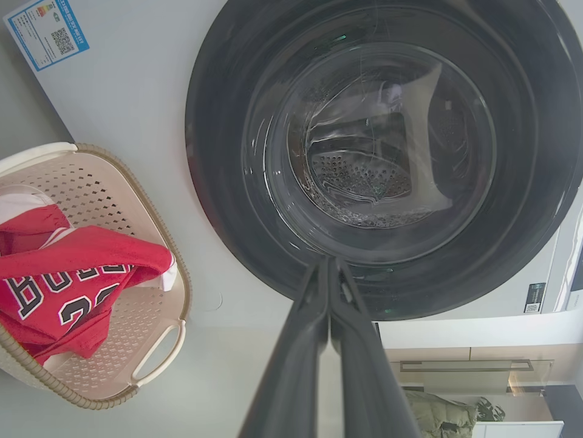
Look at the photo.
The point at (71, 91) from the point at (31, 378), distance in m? 0.346
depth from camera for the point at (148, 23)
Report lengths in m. 0.361
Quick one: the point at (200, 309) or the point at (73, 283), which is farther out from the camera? point at (200, 309)
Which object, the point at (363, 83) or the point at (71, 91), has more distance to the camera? point at (71, 91)
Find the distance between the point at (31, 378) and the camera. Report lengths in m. 0.279
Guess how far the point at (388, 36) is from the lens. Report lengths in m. 0.307
